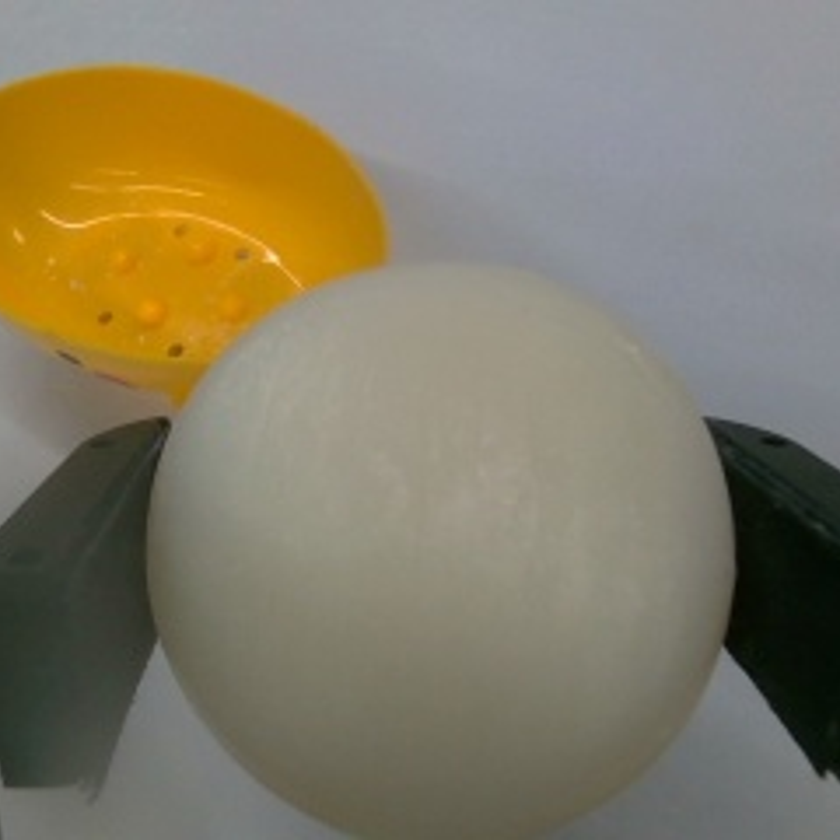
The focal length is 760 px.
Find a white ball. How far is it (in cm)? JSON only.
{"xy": [442, 554], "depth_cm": 6.9}
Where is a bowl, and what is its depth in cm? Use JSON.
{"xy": [138, 201], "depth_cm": 20.5}
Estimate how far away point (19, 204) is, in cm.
19.9
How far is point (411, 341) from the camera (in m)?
0.078
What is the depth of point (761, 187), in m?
0.212
